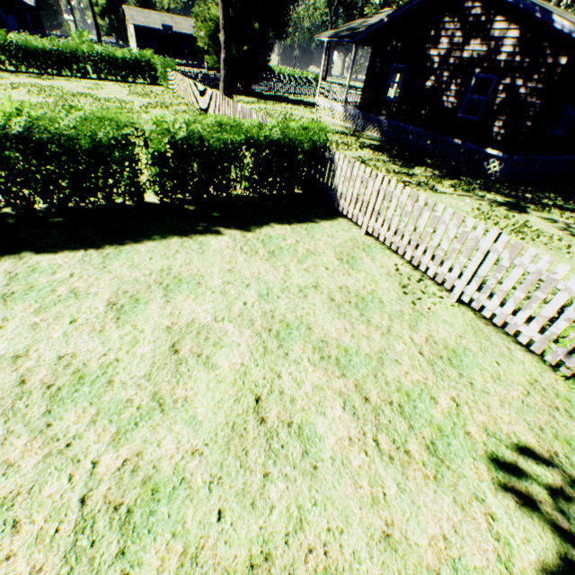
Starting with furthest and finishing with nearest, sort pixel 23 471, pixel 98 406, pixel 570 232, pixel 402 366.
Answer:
pixel 570 232 → pixel 402 366 → pixel 98 406 → pixel 23 471

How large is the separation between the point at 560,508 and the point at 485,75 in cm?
1534

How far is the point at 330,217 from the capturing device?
24.0 ft

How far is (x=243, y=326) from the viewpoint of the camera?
4035mm

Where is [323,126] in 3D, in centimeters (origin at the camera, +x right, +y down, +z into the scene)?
(94, -416, 741)

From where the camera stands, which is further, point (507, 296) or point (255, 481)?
point (507, 296)

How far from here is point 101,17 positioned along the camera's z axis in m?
64.9

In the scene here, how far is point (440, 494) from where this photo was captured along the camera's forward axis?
2.69 metres

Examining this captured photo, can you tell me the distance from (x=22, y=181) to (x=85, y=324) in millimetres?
3178

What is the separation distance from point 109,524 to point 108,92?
24.1 m

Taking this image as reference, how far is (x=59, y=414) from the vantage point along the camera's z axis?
2.83 m

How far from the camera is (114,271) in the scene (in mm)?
4625

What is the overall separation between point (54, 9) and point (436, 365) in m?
122

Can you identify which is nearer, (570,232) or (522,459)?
(522,459)

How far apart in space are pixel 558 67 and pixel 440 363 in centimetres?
1288

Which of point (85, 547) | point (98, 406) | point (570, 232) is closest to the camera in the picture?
point (85, 547)

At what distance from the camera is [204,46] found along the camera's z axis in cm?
2620

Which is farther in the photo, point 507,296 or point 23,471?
point 507,296

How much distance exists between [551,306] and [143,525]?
5.18m

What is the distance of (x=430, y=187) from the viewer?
416 inches

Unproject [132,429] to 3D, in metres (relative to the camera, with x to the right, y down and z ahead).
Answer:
(-1.51, 1.38, 2.80)

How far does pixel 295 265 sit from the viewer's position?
541cm

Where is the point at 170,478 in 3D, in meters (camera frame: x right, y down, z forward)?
(-1.03, 1.68, 2.52)
